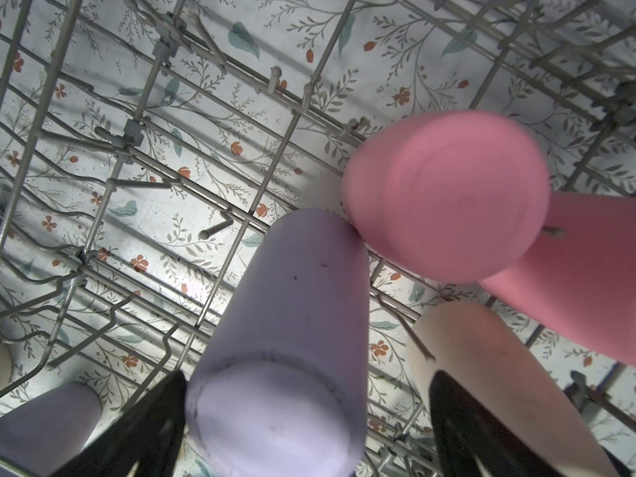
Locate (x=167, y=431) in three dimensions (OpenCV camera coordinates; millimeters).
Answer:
(-45, 54, 79)

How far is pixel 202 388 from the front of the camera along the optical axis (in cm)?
8.1

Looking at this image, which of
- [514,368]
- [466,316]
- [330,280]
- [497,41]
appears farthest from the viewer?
[497,41]

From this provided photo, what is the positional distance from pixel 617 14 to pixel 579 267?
9.29 inches

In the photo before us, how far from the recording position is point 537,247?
144mm

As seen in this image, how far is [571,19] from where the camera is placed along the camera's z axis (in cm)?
21.9

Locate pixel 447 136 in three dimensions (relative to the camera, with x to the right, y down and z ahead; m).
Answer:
(0.044, -0.033, 0.093)

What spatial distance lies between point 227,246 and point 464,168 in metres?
0.210

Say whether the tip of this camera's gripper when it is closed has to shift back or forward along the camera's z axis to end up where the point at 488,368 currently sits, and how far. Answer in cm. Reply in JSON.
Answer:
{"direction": "forward", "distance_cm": 5.4}

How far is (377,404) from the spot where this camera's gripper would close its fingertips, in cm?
21.5

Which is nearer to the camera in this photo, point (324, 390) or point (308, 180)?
point (324, 390)

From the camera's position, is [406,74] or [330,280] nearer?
[330,280]

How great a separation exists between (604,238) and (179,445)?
0.182 metres

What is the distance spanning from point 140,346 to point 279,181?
20.9cm

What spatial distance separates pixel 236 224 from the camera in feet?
0.811

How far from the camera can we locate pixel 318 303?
99 millimetres

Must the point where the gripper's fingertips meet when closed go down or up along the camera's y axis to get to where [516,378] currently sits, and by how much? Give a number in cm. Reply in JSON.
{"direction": "down", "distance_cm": 1.8}

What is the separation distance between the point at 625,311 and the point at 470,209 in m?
0.073

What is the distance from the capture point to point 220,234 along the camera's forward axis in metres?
0.248

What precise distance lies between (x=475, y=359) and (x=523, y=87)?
21.2 cm

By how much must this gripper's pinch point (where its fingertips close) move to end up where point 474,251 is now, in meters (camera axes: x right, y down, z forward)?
(0.062, -0.044, 0.005)

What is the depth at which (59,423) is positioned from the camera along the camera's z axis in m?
0.228

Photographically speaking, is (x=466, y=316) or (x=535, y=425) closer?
(x=535, y=425)

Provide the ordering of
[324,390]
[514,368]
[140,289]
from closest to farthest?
[324,390] < [514,368] < [140,289]

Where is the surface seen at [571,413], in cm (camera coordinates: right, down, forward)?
(11.8, 7.6, 13.1)

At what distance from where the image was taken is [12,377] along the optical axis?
0.890 feet

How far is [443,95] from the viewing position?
228mm
